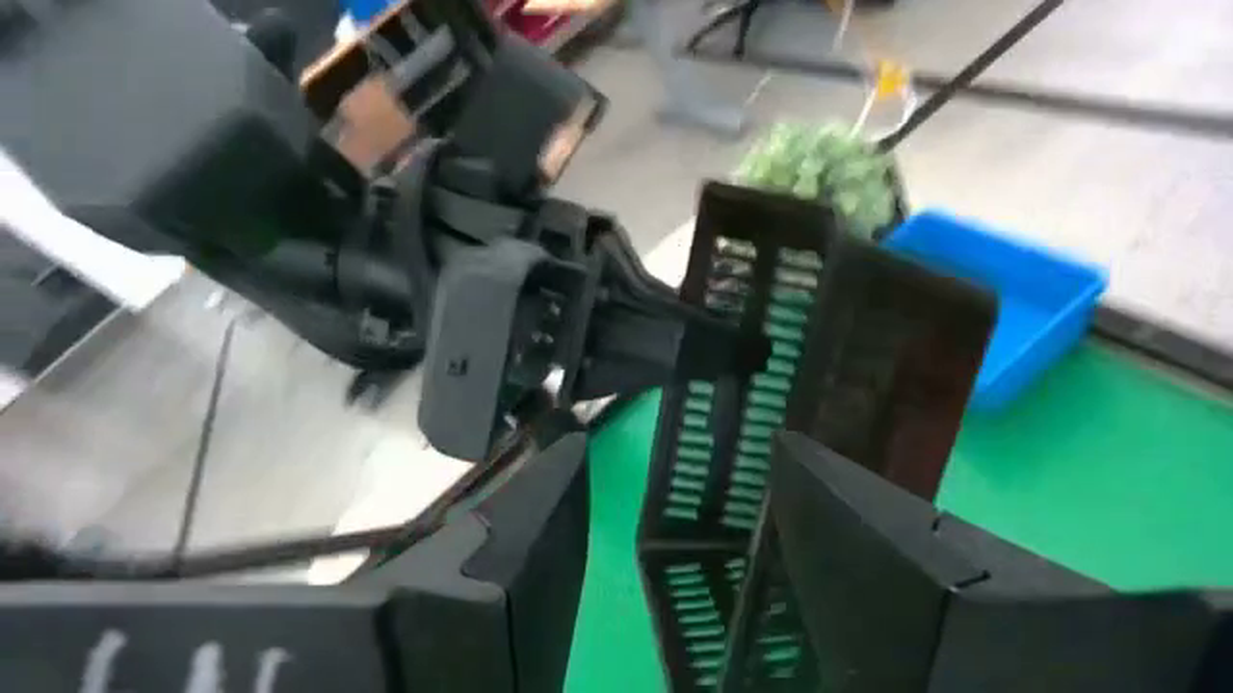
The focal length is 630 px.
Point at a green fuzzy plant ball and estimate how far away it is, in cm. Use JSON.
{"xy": [812, 162], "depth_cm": 52.0}
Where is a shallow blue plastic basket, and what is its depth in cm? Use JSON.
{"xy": [1047, 285], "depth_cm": 43.6}
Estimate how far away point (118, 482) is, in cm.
352.7
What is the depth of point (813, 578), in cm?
8.7
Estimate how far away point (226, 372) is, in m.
3.959
